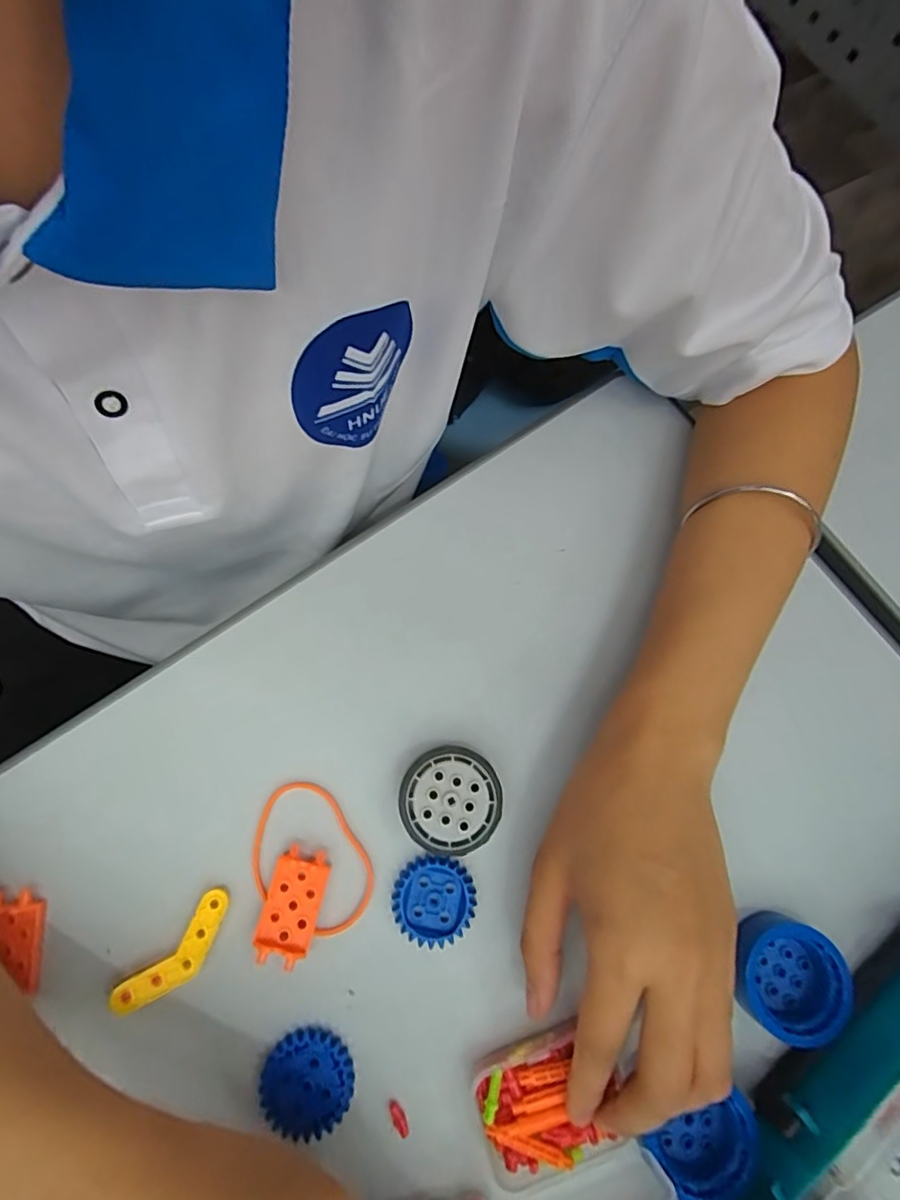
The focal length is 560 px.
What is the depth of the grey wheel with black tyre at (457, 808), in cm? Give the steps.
Opposite edges: (452, 745), (452, 857)
True span ~ 5.5 cm
Span in the image = 857 - 745 = 112 px
Depth = focal length * true span / span in the image = 560 * 5.5 / 112 = 27.5 cm
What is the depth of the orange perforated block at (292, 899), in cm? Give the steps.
Opposite edges: (319, 850), (288, 969)
True span ~ 5.7 cm
Span in the image = sqrt((319 - 288)**2 + (969 - 850)**2) = 123 px
Depth = focal length * true span / span in the image = 560 * 5.7 / 123 = 26.0 cm
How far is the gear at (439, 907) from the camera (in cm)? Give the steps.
Opposite edges: (431, 855), (431, 949)
True span ~ 4.5 cm
Span in the image = 949 - 855 = 94 px
Depth = focal length * true span / span in the image = 560 * 4.5 / 94 = 26.8 cm
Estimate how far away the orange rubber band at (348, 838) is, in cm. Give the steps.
Opposite edges: (315, 782), (315, 935)
True span ~ 7.3 cm
Span in the image = 935 - 782 = 153 px
Depth = focal length * true span / span in the image = 560 * 7.3 / 153 = 26.7 cm
